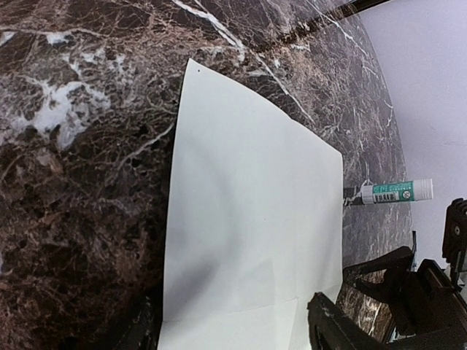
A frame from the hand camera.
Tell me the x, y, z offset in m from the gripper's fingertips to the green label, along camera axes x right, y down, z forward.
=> (0.193, -0.037, 0.141)
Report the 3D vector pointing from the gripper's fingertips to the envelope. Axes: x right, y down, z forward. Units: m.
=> (0.013, -0.015, 0.049)
